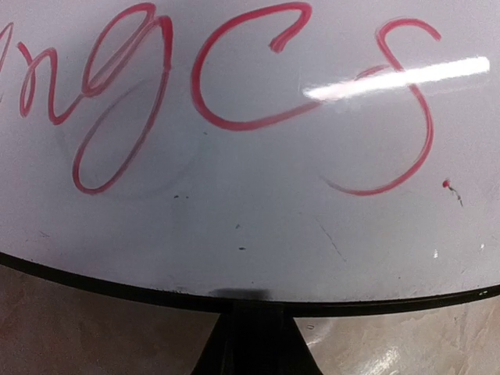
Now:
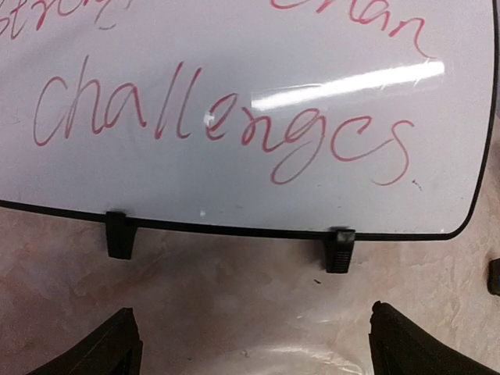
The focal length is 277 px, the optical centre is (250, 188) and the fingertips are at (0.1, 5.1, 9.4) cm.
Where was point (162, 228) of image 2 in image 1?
out of view
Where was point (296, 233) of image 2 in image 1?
[148, 294]
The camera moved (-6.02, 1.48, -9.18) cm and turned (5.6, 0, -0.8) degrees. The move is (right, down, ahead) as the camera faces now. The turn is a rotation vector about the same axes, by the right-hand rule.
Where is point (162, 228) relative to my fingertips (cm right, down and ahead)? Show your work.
Same point in image 1: out of view, so can't triangulate
Estimated depth: about 16.8 cm
Right of the camera: about -5.6 cm
Down from the camera: about 2.6 cm
Offset = (right, down, depth) - fingertips = (-5.6, 2.6, 16.8) - (0.1, 5.1, 9.4) = (-5.7, -2.5, 7.4) cm
Between the fingers? no
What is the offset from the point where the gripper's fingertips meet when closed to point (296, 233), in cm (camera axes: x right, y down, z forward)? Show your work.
Same point in image 1: (148, 294)
Lens distortion: large, but it has little effect on this depth
Corrected for the turn = (148, 294) rotated by (-5.6, 0, 0.8) degrees = (142, 325)
Shift in x = 142 - 296 = -154 px
Pixels from centre = 142 - 250 = -108 px
Depth = (focal length * move right - pixels from centre * move ahead) / shift = (277 * (-6.02) - (-108) * (-9.18)) / (-154) = (-1667.54 - 991.44) / (-154) = -2658.98 / (-154) = 17.3 cm
Right of the camera = (x - centre x) * depth / focal length = (296 - 250) * 17.3 / 277 = 2.9 cm
Down from the camera = (y - centre y) * depth / focal length = (233 - 188) * 17.3 / 277 = 2.8 cm
Offset = (right, down, depth) - fingertips = (2.9, 2.8, 17.3) - (0.1, 5.1, 9.4) = (2.8, -2.3, 7.9) cm
Between the fingers? no
